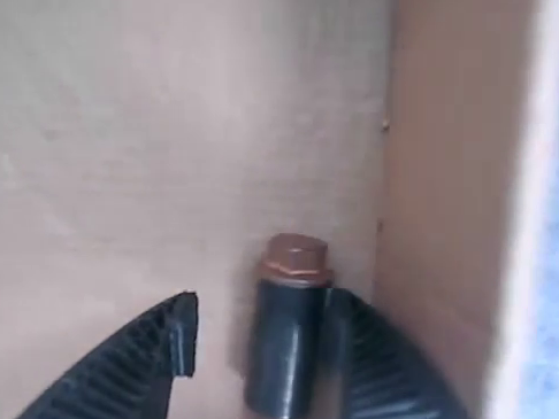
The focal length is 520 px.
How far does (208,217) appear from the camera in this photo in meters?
0.14

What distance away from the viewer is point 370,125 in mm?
137

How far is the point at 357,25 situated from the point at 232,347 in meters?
0.09

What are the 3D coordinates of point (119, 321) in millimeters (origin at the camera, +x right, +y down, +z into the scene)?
(-46, 32, 147)

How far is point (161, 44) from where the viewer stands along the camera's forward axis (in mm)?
137

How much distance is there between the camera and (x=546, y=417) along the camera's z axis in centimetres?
14.5

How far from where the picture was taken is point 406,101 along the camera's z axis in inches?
5.22

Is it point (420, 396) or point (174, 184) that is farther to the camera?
point (174, 184)

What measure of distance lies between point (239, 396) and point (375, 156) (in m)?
0.08

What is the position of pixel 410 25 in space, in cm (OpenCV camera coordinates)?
(3.2, -4.6, 13.1)

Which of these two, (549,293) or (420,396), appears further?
(549,293)

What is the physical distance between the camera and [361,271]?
142 mm

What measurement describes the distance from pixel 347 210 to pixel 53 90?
8.6 cm

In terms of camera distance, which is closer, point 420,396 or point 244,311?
point 420,396

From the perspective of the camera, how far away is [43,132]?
141 millimetres

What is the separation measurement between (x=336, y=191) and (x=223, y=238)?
3.4cm

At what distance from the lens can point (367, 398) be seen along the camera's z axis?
0.09 metres

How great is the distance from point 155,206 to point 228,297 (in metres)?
0.03

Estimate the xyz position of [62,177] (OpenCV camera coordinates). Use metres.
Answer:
(-0.060, -0.009, 0.143)

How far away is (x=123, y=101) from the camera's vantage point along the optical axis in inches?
5.49

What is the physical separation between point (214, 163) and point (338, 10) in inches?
1.98
